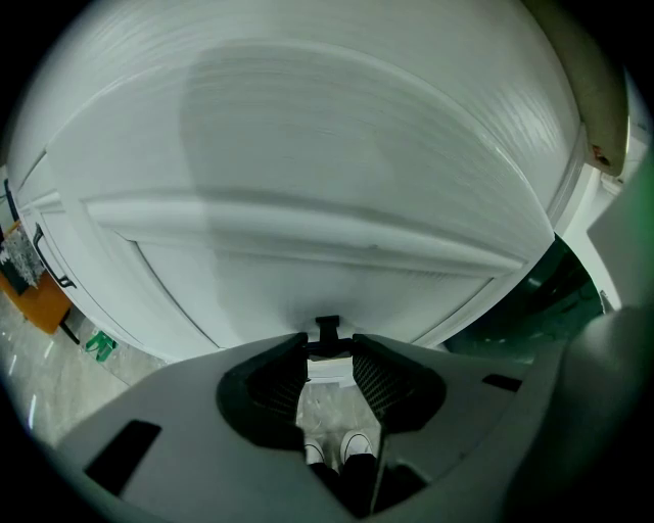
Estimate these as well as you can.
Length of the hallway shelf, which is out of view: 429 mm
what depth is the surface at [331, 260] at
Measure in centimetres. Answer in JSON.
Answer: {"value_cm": 8.2}
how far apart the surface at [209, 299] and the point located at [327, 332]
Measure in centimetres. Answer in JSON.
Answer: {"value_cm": 9.3}
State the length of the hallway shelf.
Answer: 429 mm
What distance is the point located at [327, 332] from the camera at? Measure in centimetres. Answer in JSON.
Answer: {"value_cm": 10.8}
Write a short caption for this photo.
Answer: Gripper facing a white panelled surface
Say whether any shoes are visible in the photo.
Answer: Yes
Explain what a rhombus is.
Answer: A rhombus is a flat four-sided shape whose sides are all the same length.
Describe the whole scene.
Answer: A wide-angle view shows a gripper with black, ridged fingers in front of a large white panelled surface, which has a shadow across it. An orange-brown piece of furniture and a green object are at the left on a pale, shiny floor. A person's white shoes can be seen between the gripper's fingers.
